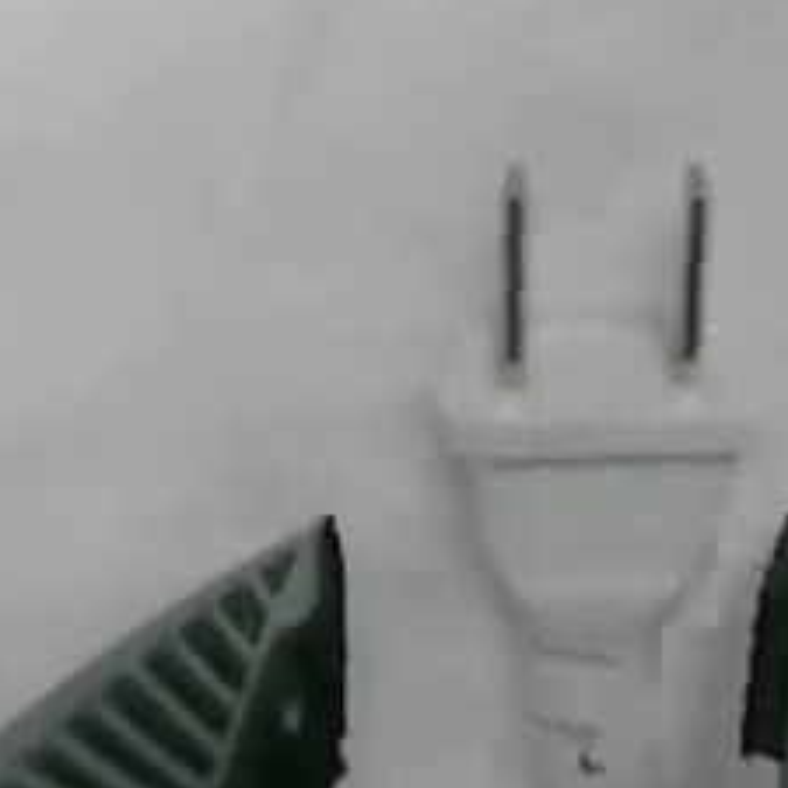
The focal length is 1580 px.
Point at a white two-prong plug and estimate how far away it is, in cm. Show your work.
Position in the image: (590, 432)
Edges: (469, 500), (739, 458)
Size in the image = √((739 - 469)² + (500 - 458)²) = 273 px
Actual size ≈ 2.3 cm
Depth = focal length · actual size / size in the image = 1580 · 2.3 / 273 = 13.3 cm
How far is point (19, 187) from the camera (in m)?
0.13
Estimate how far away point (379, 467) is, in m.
0.14
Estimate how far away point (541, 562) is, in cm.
13.3
